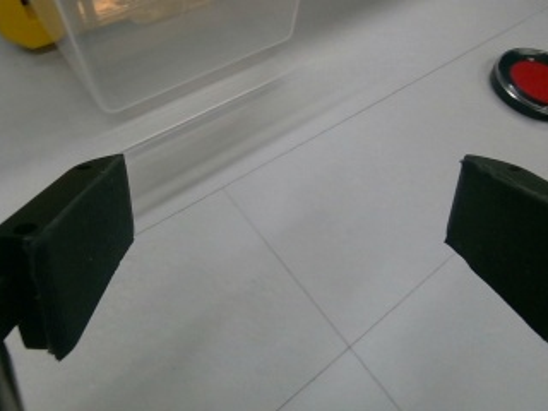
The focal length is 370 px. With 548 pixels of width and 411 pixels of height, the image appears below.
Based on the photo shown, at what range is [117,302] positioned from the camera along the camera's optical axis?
148mm

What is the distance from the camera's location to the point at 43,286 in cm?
6.2

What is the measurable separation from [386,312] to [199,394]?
3.26 inches

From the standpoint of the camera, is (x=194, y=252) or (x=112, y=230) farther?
(x=194, y=252)

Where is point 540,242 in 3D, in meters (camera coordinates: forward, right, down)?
(0.071, 0.050, 0.007)

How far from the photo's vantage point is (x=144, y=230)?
166mm

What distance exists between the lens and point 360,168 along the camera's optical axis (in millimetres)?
199

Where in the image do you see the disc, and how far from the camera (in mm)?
[543, 84], 241 mm

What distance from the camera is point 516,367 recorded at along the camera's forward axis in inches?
6.12

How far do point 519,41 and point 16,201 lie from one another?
1.127 feet

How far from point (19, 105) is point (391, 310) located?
0.704 feet

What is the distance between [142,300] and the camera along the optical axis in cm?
15.0

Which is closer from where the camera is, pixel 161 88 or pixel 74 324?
pixel 74 324

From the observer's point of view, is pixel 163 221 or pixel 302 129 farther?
pixel 302 129

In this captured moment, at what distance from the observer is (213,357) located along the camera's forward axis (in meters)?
0.142

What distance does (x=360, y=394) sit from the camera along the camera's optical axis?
143 millimetres

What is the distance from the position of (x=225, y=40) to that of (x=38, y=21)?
10.5 cm

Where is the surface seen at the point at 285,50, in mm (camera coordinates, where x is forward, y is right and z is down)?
(242, 7, -101)
